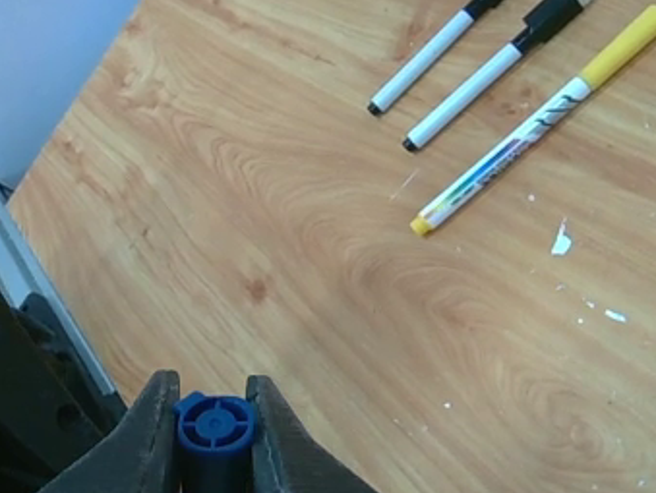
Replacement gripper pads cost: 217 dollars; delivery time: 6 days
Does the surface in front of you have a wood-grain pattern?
Yes, the surface has a wood-grain pattern.
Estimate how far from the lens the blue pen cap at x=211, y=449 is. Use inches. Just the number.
4.4
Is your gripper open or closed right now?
Closed on a blue-ended object
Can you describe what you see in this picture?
Three markers, two with black ends and one with yellow ends, lie on a wood-grain surface with a few white scraps, while my gripper holds a round blue-ended object.
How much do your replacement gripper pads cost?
217 dollars
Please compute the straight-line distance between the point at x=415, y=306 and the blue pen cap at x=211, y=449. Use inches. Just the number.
10.5
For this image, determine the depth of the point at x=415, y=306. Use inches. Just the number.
14.7
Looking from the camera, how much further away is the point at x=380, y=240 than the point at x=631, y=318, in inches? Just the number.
3.5
